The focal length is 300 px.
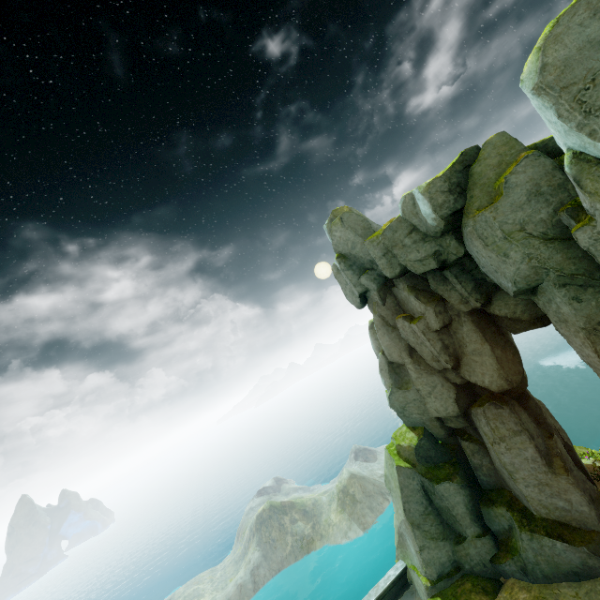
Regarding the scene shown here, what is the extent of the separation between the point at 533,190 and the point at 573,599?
49.8 ft

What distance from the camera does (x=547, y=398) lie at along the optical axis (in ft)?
217

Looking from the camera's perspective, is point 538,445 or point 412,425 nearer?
point 538,445

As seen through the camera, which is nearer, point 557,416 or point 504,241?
point 504,241

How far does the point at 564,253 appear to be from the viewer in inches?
327

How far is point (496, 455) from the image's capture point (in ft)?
46.9

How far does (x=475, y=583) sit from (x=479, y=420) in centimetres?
711

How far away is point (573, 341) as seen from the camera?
945 cm

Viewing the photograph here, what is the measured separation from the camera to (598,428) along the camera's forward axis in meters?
42.8

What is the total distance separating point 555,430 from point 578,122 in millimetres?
14292

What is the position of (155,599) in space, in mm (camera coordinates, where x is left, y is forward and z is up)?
(35517, 73562, -73448)

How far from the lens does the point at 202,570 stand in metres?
75.6

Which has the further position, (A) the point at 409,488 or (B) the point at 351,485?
(B) the point at 351,485

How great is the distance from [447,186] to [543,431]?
1250cm

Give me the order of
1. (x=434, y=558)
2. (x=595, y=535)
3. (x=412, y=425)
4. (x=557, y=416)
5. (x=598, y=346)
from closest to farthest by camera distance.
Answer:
(x=598, y=346) → (x=595, y=535) → (x=434, y=558) → (x=412, y=425) → (x=557, y=416)

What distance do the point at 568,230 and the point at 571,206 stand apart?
790mm

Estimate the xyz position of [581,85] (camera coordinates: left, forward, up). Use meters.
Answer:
(-5.78, 6.16, 4.40)

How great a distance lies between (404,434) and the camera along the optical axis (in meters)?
18.1

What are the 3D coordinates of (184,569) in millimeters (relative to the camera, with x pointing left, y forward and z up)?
(29886, 77438, -69573)

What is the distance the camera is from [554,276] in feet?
27.3

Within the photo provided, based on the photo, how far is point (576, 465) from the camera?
14.6 m

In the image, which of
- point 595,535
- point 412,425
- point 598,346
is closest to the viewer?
point 598,346

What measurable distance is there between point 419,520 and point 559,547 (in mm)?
5689
